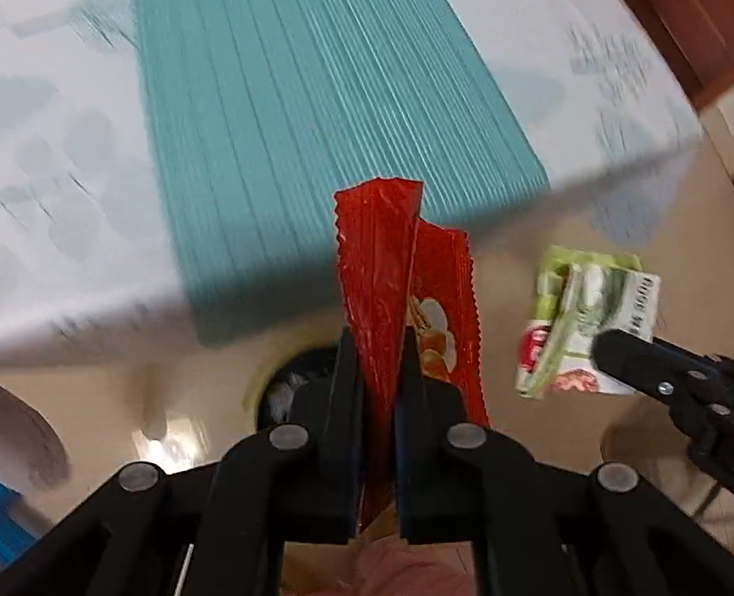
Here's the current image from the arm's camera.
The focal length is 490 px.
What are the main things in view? Covered table, ribbed runner, red wrapper, green and white packet, black grippers, floor
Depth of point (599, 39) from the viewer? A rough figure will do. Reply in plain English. Depth: 37 cm.
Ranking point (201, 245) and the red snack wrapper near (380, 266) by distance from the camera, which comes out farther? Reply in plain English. Probably point (201, 245).
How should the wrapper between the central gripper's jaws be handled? Keep a light, steady pinch
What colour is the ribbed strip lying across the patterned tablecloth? Teal
